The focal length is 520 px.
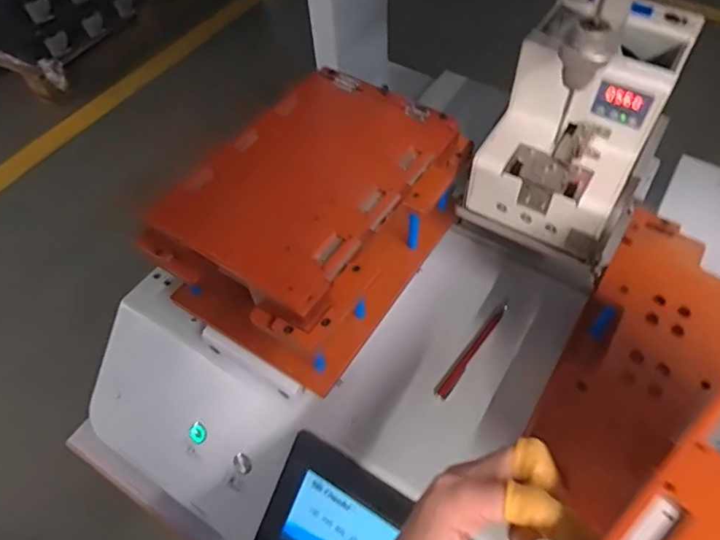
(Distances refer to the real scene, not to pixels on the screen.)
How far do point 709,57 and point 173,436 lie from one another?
845 millimetres

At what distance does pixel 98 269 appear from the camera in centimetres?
175.9

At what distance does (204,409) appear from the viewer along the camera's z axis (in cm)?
57.1

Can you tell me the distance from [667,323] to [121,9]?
6.673ft

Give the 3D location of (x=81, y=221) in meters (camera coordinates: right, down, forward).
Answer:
(-0.904, -0.160, 1.767)

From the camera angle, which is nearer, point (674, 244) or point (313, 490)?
point (674, 244)

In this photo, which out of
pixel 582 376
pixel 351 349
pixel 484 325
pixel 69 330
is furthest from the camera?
pixel 69 330

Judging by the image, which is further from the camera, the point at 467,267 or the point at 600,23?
the point at 467,267

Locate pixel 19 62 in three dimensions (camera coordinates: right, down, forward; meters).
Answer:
(-1.140, -0.701, 1.821)

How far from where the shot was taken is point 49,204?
1.72 metres

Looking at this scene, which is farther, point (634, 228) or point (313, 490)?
point (313, 490)

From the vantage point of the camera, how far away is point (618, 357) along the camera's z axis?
0.39 metres

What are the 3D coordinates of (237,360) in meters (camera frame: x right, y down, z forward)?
(-0.121, 0.090, 0.536)

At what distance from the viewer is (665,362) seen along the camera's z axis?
0.38 meters

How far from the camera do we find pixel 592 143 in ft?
1.50

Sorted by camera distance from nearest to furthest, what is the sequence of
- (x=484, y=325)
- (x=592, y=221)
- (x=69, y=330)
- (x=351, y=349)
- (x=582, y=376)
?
(x=582, y=376) → (x=592, y=221) → (x=351, y=349) → (x=484, y=325) → (x=69, y=330)

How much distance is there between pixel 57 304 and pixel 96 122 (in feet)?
2.14

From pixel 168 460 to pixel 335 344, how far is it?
0.24m

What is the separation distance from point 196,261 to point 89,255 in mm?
1495

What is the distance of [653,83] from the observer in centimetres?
40.6

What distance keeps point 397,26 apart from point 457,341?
468 millimetres

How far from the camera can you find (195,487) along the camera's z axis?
22.33 inches

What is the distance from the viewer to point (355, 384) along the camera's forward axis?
1.719ft
